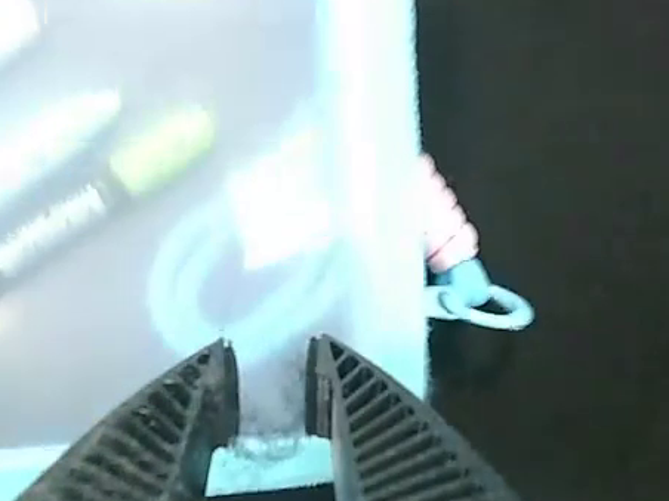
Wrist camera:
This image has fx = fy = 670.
Give me the direct distance from the point at (36,226) to the point at (606,240). (in centimeters) Answer: 15.8 centimetres
Judging by depth only, is the point at (129,473) nearer to the viewer than the point at (148,330)? Answer: Yes
How far are the point at (194,215) and the point at (148,330) from each other, in centimeters? Answer: 3.3 centimetres
Find the depth of the point at (606,240). (in centimeters) Answer: 19.6 centimetres
